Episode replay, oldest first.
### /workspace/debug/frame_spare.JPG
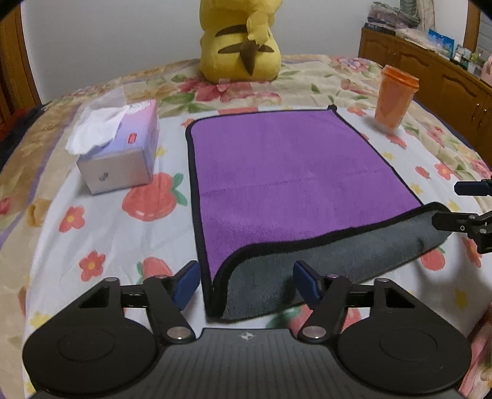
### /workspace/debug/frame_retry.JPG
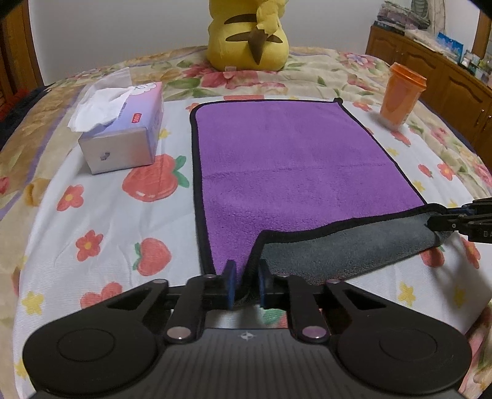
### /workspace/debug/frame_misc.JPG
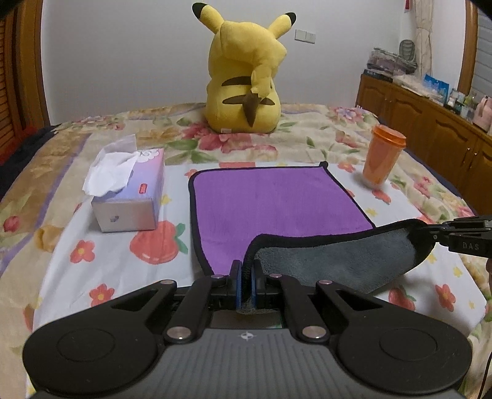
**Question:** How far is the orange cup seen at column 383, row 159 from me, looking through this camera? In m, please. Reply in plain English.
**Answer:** 0.407 metres.

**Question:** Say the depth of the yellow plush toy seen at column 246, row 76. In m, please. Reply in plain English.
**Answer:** Around 0.562 metres.

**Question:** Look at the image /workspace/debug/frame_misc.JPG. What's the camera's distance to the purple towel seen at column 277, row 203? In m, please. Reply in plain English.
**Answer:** About 0.371 metres from the camera.

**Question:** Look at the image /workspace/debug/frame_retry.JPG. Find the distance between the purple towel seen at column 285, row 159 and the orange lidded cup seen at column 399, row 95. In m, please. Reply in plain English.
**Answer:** They're about 0.292 metres apart.

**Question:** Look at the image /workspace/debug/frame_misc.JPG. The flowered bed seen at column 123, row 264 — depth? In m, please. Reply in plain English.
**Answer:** About 0.250 metres.

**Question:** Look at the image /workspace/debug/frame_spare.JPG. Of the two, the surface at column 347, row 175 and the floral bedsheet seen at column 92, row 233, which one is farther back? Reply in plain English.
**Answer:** That would be the surface at column 347, row 175.

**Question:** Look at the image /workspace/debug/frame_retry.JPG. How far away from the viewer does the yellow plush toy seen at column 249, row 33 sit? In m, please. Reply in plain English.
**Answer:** The depth is 0.446 metres.

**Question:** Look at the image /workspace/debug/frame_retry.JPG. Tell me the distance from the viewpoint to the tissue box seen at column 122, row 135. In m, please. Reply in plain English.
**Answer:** It's roughly 0.216 metres from the lens.

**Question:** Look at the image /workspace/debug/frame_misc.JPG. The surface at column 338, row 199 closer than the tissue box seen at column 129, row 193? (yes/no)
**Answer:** No

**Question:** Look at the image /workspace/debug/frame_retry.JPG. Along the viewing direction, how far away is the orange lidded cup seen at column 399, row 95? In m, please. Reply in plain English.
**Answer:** Around 0.320 metres.

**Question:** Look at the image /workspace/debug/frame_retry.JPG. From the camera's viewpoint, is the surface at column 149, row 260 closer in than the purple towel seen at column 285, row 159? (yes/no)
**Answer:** Yes

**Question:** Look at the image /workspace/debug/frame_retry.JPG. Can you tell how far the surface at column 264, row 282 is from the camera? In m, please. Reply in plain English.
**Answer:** Roughly 0.106 metres.

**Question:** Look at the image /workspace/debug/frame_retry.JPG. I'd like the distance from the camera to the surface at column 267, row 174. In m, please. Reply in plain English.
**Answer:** 0.253 metres from the camera.

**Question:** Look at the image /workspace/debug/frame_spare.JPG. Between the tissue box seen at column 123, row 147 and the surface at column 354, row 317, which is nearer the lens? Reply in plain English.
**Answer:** I'd say the surface at column 354, row 317.

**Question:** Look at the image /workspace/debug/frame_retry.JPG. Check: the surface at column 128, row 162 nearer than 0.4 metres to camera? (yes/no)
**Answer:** Yes

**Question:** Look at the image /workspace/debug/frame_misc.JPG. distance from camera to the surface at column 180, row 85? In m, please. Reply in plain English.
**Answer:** Estimated at 1.350 metres.

